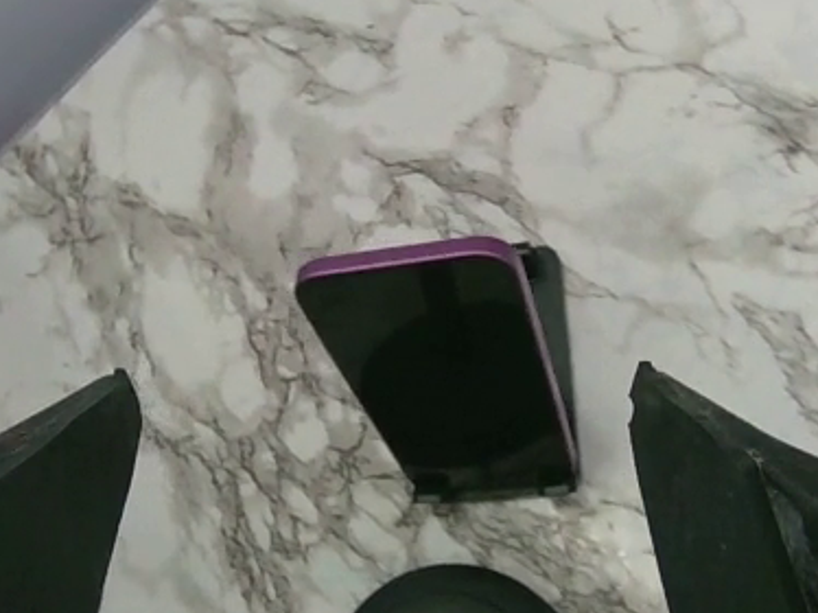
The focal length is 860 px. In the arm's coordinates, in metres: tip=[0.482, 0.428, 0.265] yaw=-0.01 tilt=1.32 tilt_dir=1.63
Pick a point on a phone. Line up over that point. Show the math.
Phone: at (442, 333)
Spot straight below the gripper: (560, 562)
Error right in the image ≈ -0.018 m
Error up in the image ≈ 0.058 m
Image right, in the arm's axes = (cos(yaw), sin(yaw)) = (cos(-0.01), sin(-0.01)) = (1.000, -0.010)
Image up, in the arm's axes = (-sin(yaw), cos(yaw)) = (0.010, 1.000)
Move = error right × image right + error up × image up = -0.018 × (1.000, -0.010) + 0.058 × (0.010, 1.000) = (-0.017, 0.058) m
Goal = tip + move = (0.482, 0.428) + (-0.017, 0.058) = (0.465, 0.486) m
Length of the move = √((-0.017)² + 0.058²) = 0.060 m
Lined up to begin with (within 0.02 m)? 0.060 ≥ 0.02, so no
